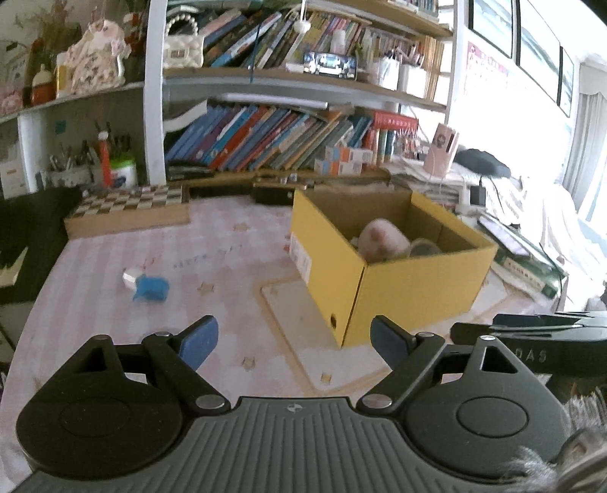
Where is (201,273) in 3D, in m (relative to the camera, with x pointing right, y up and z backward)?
(-0.142, -0.034, -0.423)

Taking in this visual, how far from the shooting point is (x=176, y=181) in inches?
26.21

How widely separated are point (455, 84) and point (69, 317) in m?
1.22

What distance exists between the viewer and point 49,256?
38.7 centimetres

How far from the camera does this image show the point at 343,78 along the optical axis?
2.223 ft

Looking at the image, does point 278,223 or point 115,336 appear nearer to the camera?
point 115,336

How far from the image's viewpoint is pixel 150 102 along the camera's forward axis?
0.52 metres

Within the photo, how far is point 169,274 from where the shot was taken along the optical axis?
0.41 metres

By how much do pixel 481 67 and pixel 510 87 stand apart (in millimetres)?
394

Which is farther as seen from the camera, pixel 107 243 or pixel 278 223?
pixel 278 223

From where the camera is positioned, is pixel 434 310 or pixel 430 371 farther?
pixel 434 310

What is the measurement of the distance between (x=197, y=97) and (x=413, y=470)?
0.95 m

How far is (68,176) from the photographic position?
0.62 meters

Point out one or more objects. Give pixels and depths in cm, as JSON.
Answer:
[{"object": "white flat board", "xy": [299, 325], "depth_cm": 34.7}, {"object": "yellow cardboard box", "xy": [410, 292], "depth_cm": 29.7}, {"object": "pale pink plush toy", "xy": [379, 238], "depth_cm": 42.6}, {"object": "white cap", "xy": [131, 277], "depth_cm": 35.6}, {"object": "checkered board box", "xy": [128, 211], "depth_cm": 49.8}, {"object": "tape roll", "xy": [424, 248], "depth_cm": 38.8}]

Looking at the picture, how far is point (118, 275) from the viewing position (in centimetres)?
39.2

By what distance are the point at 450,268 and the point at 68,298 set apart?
1.755 feet

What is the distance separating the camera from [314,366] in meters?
0.29

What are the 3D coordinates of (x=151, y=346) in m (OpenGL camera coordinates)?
(-0.048, -0.032, -0.084)
